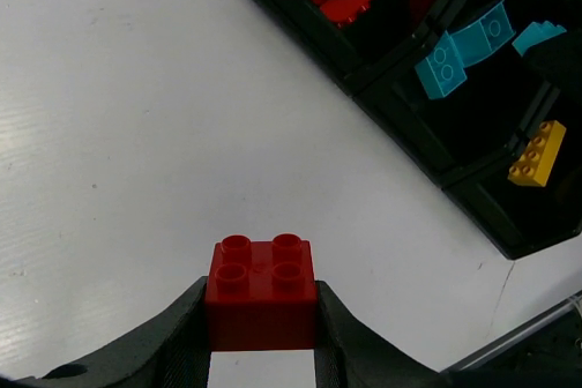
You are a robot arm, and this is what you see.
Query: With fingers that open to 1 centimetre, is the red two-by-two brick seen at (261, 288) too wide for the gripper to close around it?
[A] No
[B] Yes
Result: B
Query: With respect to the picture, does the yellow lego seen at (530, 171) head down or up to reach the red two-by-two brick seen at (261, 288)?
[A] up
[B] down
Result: B
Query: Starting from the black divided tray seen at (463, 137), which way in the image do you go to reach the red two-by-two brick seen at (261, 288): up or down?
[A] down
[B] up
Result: A
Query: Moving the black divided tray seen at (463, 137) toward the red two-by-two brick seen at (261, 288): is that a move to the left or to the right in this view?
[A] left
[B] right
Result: A
